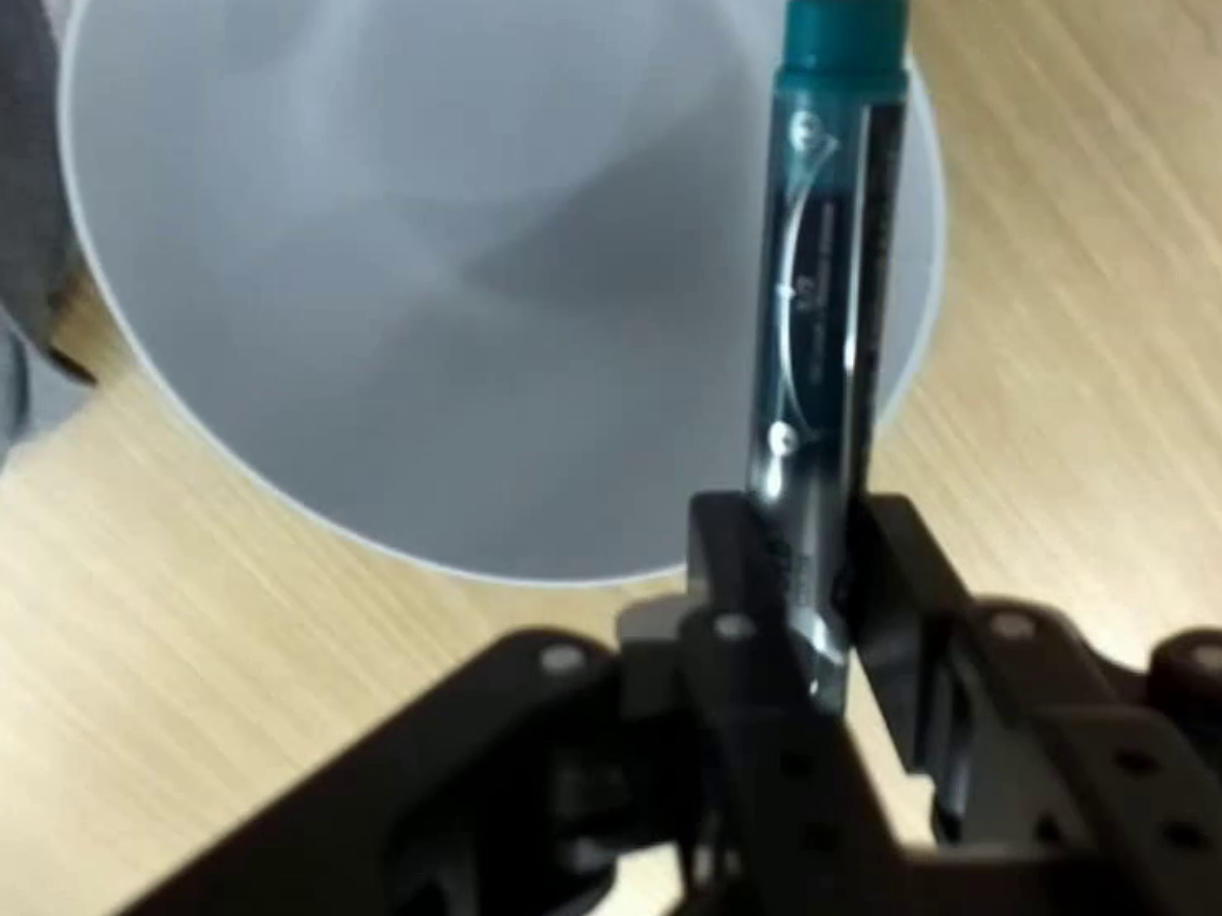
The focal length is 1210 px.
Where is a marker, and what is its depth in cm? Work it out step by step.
Position in the image: (827, 273)
Edges: (757, 343), (878, 351)
Span in pixels = √((878 − 757)² + (351 − 343)²) = 121 px
Physical span ≈ 1.4 cm
Depth = focal length × physical span / span in pixels = 1210 × 1.4 / 121 = 14.0 cm
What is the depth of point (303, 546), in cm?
37.6
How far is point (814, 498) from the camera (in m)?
0.152
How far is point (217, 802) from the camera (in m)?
0.458
